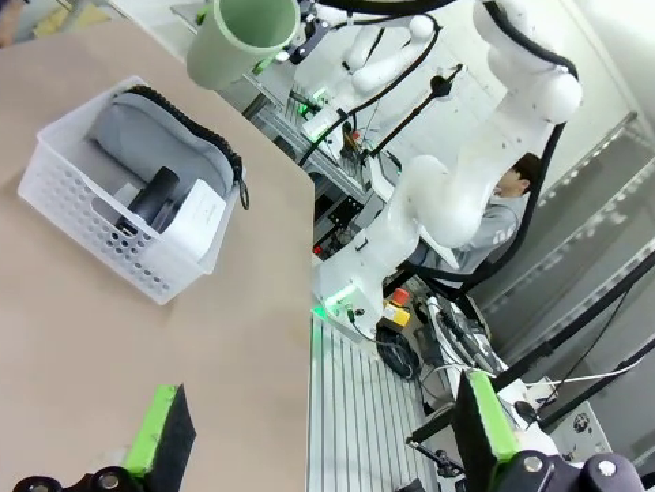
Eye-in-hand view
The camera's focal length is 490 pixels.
the surface at (608, 231) ↔ the surface at (51, 266) distance:
158.4 inches.
viewer distance to the surface at (74, 121):
18.9 inches.
the surface at (45, 191) distance to camera:
16.5 inches.
depth order the surface at (608, 231) vs the surface at (64, 239) - farther:
The surface at (608, 231).
the surface at (189, 209) camera distance:
20.3 inches.
